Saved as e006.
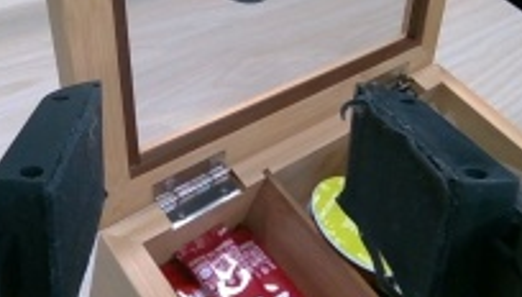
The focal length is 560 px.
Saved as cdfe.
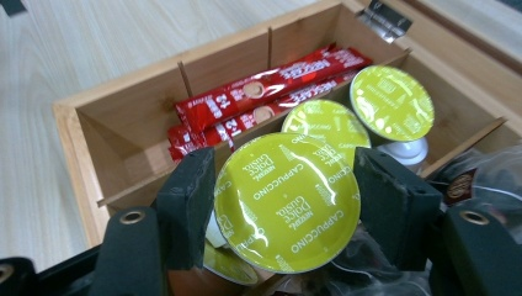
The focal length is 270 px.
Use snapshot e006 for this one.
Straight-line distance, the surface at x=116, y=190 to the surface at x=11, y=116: 6 in.
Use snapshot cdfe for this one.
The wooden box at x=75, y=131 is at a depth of 6 in.
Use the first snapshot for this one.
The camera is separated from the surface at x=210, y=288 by 9 in.
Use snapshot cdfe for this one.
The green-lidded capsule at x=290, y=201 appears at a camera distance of 3 in.
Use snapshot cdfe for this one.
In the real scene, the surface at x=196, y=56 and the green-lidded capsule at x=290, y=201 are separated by 5 in, point to point.
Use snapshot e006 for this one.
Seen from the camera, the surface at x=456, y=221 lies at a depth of 3 in.
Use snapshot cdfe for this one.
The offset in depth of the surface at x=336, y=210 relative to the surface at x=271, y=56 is -5 in.
